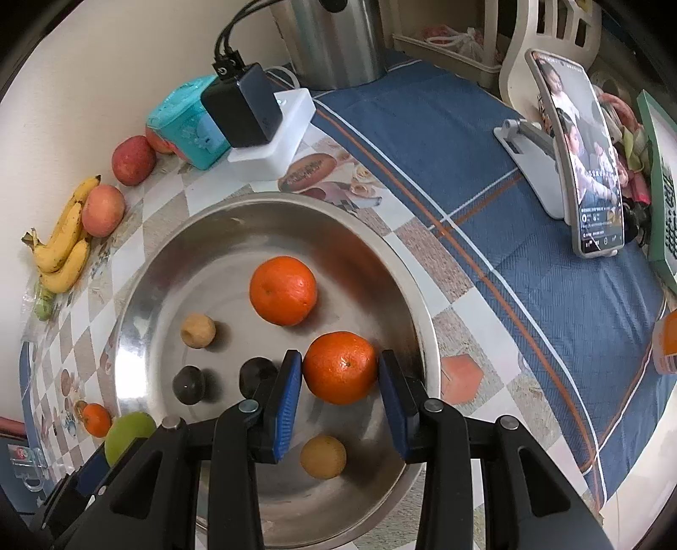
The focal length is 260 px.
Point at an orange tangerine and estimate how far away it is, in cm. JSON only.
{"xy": [339, 375], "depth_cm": 11.2}
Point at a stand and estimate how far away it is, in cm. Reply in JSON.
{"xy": [532, 168], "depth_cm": 16.0}
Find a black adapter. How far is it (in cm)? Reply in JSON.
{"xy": [271, 127], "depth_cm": 17.7}
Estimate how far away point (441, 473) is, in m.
0.049
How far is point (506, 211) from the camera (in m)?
0.157
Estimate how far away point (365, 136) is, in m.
0.204
